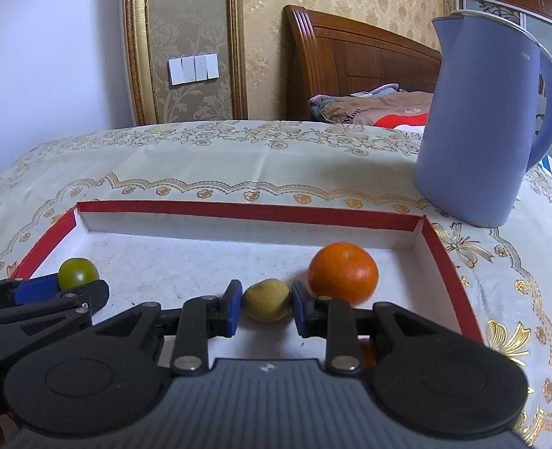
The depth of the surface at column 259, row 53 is 91.4 centimeters.
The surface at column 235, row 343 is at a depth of 14.9 centimeters.
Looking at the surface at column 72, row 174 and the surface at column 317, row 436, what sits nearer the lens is the surface at column 317, row 436.
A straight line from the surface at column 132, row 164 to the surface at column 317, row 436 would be 39.9 centimeters long.
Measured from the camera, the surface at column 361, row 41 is 109.8 centimeters away.
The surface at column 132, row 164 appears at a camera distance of 34.6 centimeters.
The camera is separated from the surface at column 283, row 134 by 43.7 centimeters.
